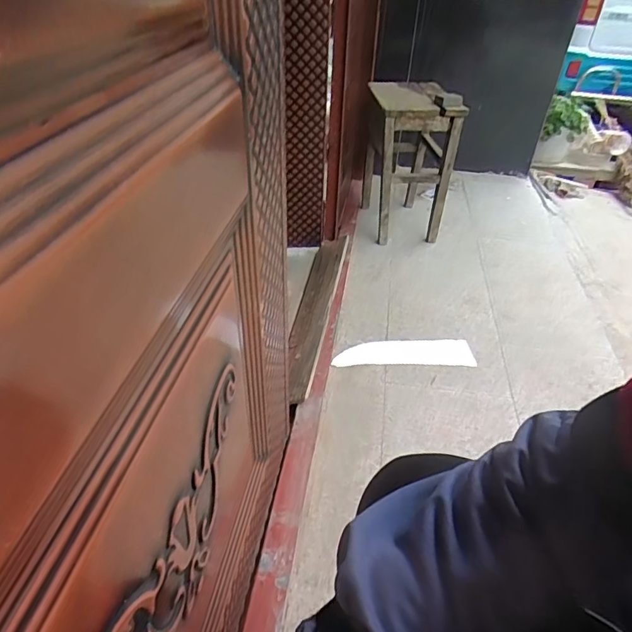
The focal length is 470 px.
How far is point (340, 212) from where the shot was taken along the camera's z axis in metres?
1.62

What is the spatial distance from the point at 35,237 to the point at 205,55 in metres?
0.24

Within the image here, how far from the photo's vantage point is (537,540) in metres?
0.30

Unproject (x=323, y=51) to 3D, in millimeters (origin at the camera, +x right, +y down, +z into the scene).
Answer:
(20, -684, 1218)

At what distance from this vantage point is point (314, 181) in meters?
1.47

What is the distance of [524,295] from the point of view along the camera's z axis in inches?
55.05

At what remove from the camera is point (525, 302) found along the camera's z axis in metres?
1.38

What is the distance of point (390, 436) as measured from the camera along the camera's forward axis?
1.00 meters

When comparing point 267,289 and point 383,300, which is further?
point 383,300

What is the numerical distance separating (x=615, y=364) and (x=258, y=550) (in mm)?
997

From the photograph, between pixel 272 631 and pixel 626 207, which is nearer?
pixel 272 631

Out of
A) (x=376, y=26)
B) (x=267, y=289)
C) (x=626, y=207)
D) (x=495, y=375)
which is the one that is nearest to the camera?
(x=267, y=289)

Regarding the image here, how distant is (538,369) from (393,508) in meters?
0.95

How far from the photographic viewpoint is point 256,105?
0.48 meters

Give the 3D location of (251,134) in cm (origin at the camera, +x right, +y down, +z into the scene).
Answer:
(-6.5, -18.4, 47.8)

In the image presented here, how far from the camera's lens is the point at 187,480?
16.94 inches

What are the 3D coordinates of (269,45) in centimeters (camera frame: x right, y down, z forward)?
(-4.9, -28.3, 49.2)

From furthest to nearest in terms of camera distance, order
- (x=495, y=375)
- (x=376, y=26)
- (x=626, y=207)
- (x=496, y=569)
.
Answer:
(x=626, y=207) → (x=376, y=26) → (x=495, y=375) → (x=496, y=569)

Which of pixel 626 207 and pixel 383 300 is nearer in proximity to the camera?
pixel 383 300

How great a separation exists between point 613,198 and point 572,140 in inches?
12.88

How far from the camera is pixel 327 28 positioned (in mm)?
1179

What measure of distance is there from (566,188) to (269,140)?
6.438 ft

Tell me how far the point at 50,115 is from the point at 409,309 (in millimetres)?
1184
